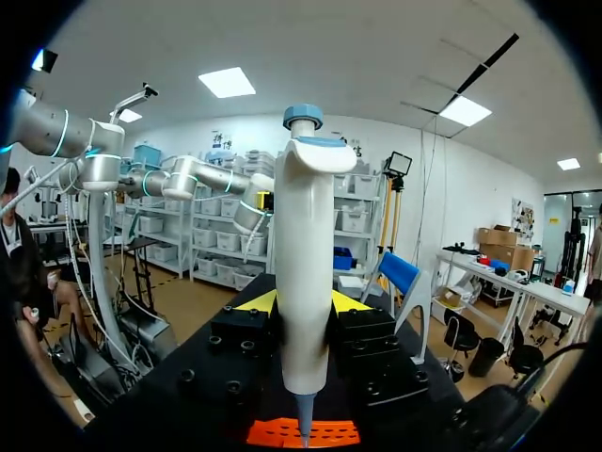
Which is further into the scene, pixel (345, 192) or pixel (207, 257)?
pixel (207, 257)
So how far is pixel (253, 121) from pixel (267, 163) in m? Digits only.
1.05
If you measured straight from pixel (290, 101) to pixel (345, 192) with a ruler, what would you get in m? Digits only.
1.50
Which one is less deep in the scene, pixel (253, 121) or pixel (290, 101)?
pixel (290, 101)
Along the viewing direction, how far away is pixel (228, 242) in m? Digits only.
2.33
Estimate the true distance between pixel (169, 103) and pixel (207, 257). Give it in m. Digits only.
2.55
